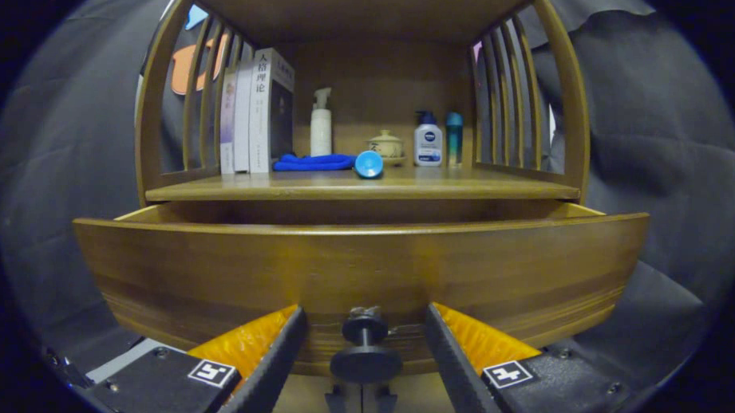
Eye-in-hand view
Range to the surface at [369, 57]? 0.510 meters
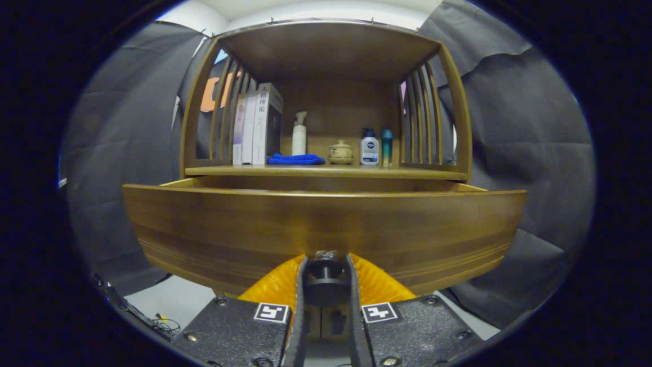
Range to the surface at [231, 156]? 0.480 meters
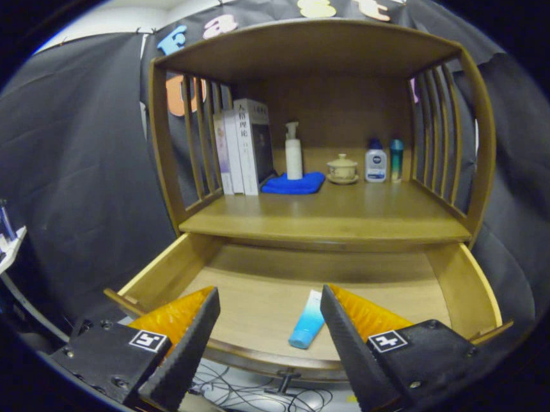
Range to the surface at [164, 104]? 0.310 meters
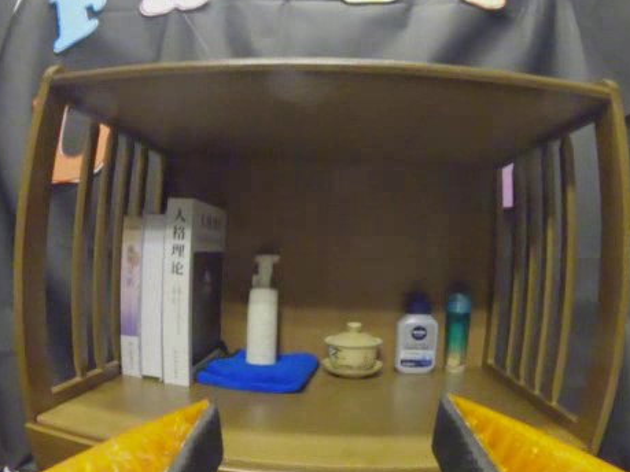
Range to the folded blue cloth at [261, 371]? 0.577 meters
